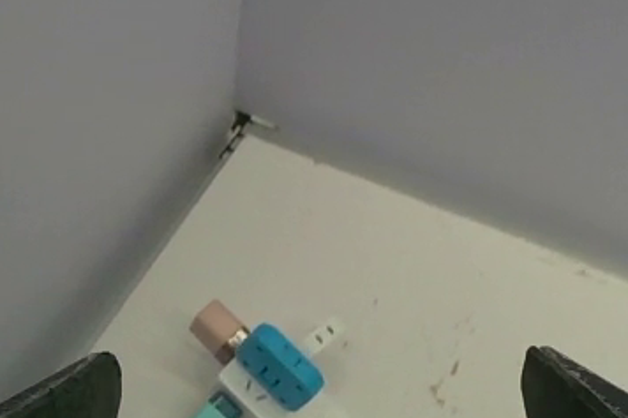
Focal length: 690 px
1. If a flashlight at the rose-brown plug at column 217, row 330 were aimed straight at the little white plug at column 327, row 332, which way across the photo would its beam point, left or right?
right
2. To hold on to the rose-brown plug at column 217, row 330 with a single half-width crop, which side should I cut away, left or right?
right
